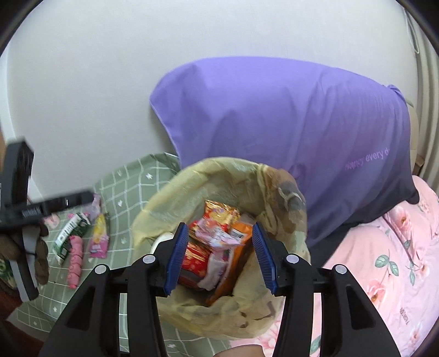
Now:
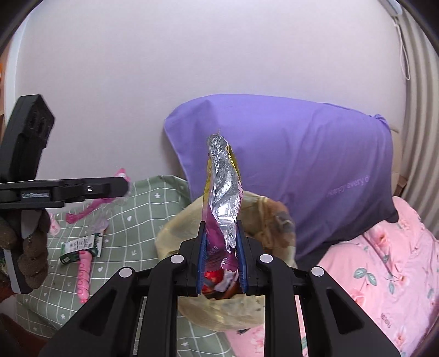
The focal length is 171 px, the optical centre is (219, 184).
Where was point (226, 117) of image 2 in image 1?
[215, 80]
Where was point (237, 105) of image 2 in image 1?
[228, 66]
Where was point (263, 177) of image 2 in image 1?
[265, 145]
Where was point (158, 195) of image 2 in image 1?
[149, 176]
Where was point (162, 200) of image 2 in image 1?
[154, 181]
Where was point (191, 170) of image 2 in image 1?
[181, 143]
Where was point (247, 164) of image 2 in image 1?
[244, 129]
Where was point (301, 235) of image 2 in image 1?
[317, 216]
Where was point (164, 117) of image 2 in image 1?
[150, 91]
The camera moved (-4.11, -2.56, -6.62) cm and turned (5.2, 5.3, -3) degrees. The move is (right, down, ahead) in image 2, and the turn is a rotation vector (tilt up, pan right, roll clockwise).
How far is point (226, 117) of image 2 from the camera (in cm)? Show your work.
Match in image 1: (215, 80)
Lens distortion: too large to triangulate
Depth by eye ≈ 37.3 cm
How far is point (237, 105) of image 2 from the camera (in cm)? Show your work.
Match in image 1: (228, 66)
Lens distortion: too large to triangulate
Depth by eye ≈ 38.7 cm
